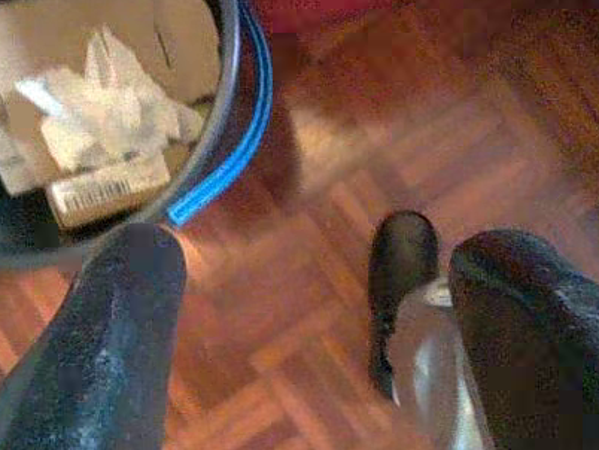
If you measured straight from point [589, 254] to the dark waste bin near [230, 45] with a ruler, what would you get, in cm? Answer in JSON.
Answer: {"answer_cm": 45.3}
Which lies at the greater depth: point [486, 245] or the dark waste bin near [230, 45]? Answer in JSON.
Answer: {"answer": "dark waste bin near [230, 45]"}
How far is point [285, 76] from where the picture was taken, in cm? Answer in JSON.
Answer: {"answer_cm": 63.5}
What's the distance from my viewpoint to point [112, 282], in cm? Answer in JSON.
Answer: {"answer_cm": 7.5}
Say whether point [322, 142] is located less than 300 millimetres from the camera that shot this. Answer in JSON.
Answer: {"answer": false}
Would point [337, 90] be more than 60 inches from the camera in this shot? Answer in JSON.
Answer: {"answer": false}
